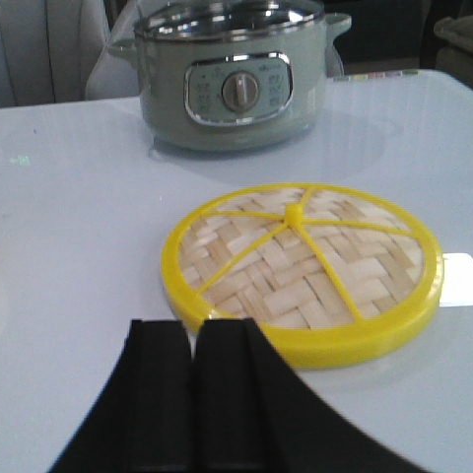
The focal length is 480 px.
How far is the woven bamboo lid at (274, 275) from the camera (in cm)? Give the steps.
True span ≈ 20.5 cm
Opposite edges: (163, 275), (442, 275)
Apparent span = 442 - 163 = 279 px
Distance from the camera = focal length * true span / apparent span = 480 * 20.5 / 279 = 35.3 cm
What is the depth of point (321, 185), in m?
0.48
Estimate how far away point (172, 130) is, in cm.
60.1
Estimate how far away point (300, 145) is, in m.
0.62
